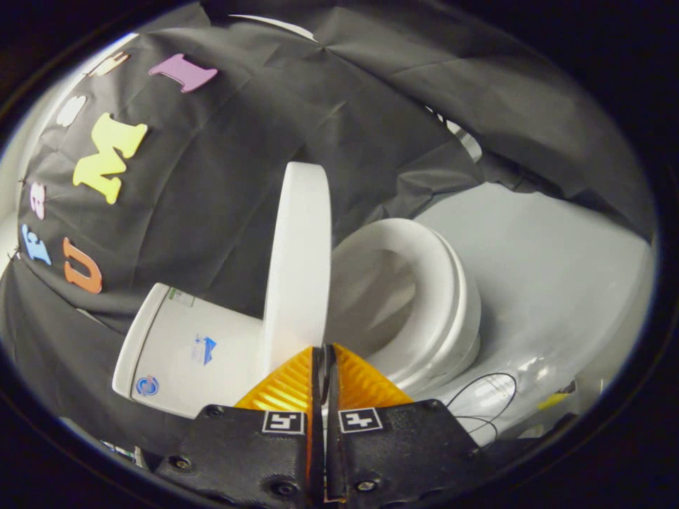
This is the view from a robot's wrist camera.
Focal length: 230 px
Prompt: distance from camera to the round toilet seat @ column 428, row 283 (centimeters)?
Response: Approx. 27.5 cm.

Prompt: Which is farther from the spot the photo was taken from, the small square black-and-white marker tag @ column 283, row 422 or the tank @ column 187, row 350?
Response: The tank.

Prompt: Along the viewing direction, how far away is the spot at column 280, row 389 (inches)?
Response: Approx. 3.5 in.

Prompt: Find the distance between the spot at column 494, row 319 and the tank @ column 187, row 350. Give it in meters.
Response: Approx. 0.756 m.

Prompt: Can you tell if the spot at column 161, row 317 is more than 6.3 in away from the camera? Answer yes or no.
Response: Yes.

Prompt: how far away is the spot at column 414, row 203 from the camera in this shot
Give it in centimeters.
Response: Approx. 102.0 cm.

